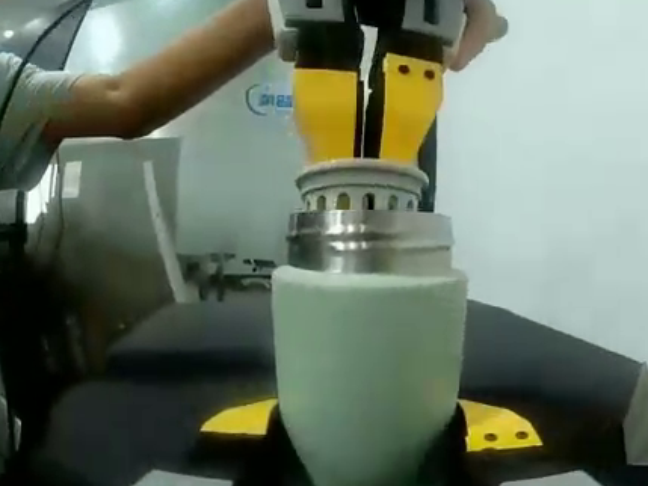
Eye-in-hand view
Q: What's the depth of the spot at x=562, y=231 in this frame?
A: Looks like 43.7 cm.
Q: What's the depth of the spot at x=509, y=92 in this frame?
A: Looks like 55.7 cm.
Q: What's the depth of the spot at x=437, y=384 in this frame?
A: Looks like 7.4 cm.
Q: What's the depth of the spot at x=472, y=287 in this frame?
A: Looks like 71.5 cm.
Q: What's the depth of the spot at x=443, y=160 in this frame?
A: Looks like 86.0 cm.
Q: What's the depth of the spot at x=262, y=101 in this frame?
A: Looks like 85.8 cm.
